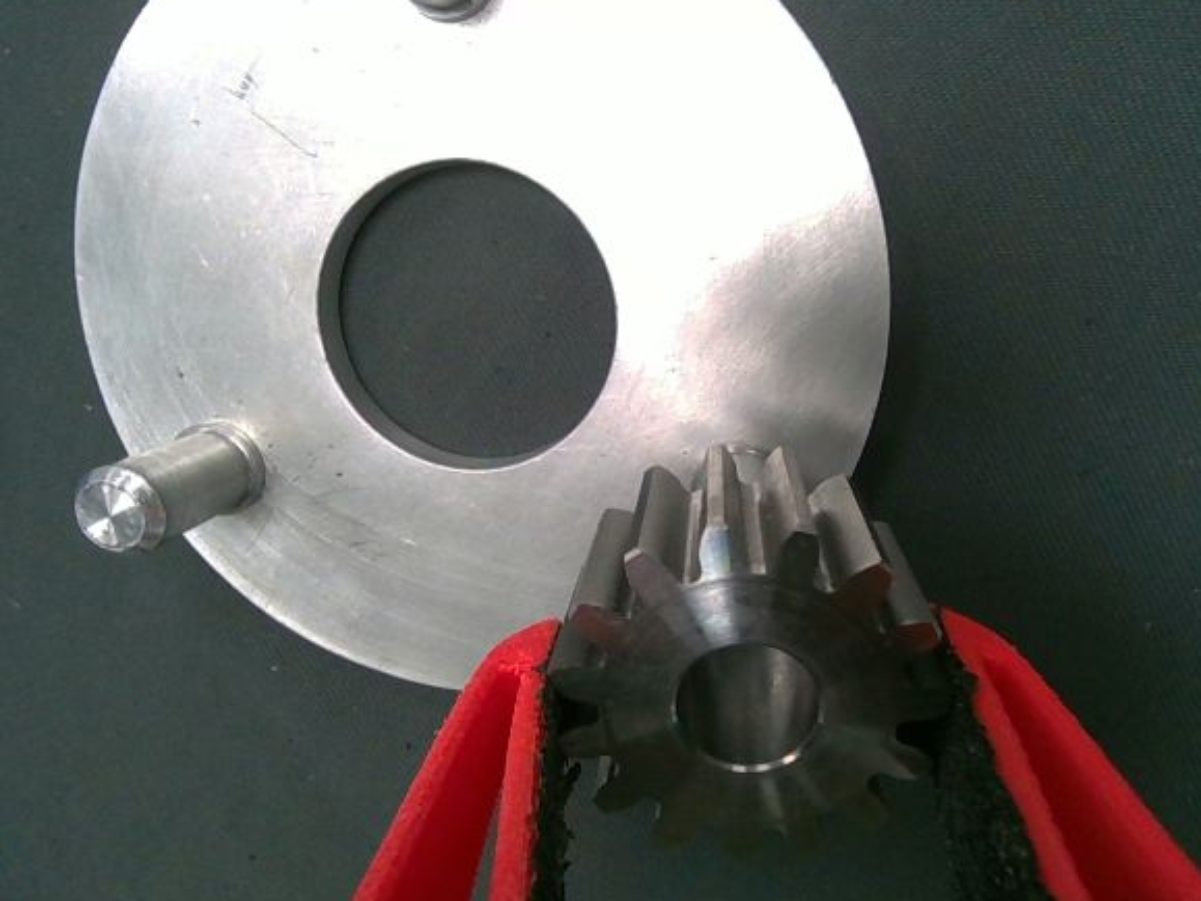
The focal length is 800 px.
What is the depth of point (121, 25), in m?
0.128
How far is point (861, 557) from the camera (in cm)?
8.0
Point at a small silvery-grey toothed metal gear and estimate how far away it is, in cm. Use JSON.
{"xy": [749, 638], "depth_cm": 7.9}
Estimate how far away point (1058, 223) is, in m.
0.124
